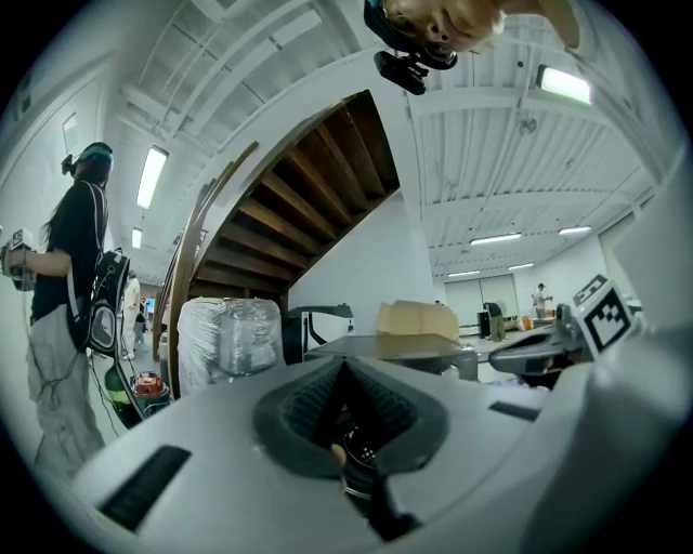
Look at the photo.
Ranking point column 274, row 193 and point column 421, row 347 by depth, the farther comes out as point column 274, row 193.
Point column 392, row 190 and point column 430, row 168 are 0.57 meters apart.
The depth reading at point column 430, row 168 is 1.68 meters.
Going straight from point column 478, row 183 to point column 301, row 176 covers 2.45 meters.
